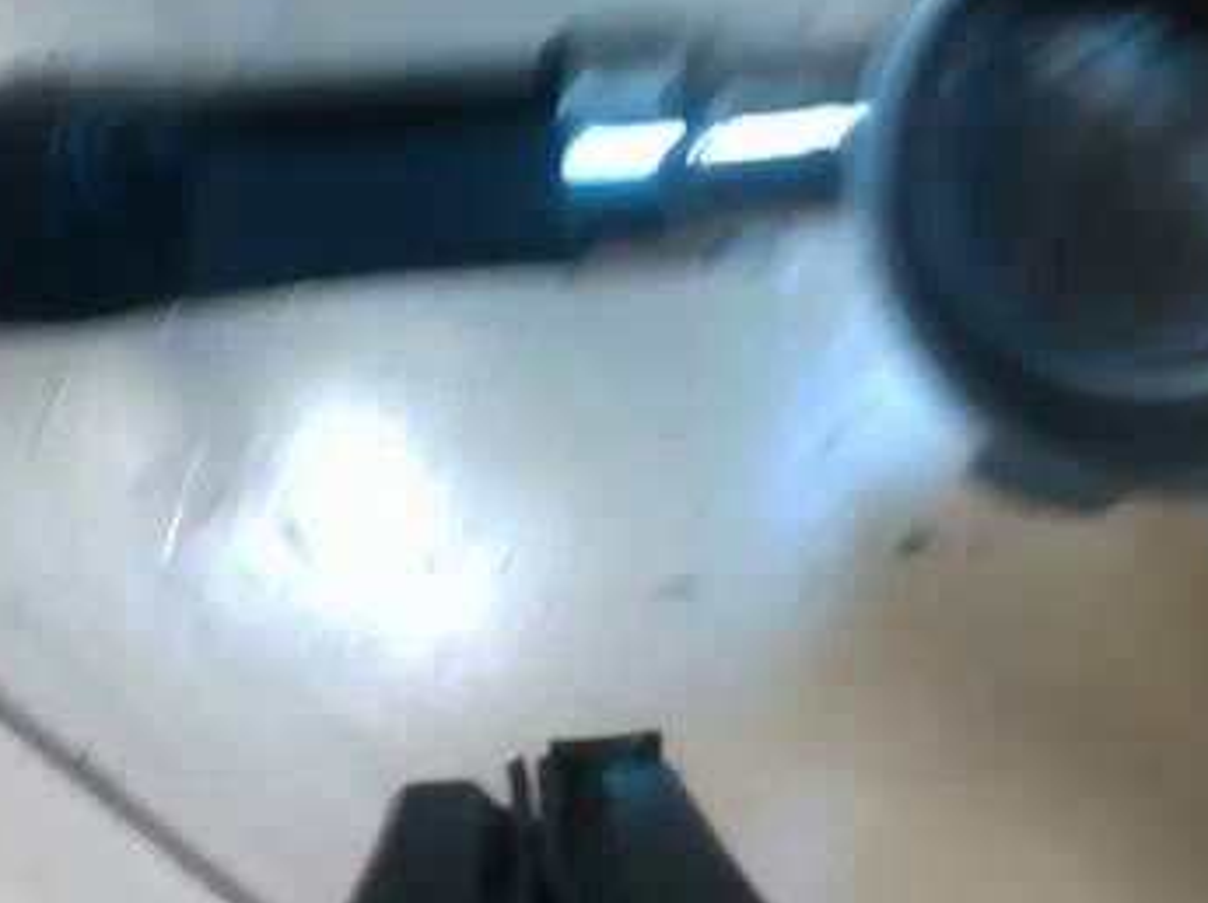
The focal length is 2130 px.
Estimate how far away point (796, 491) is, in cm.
24.3
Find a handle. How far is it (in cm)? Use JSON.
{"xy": [99, 197], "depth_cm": 23.8}
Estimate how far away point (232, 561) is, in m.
0.26
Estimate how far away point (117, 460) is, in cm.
26.3
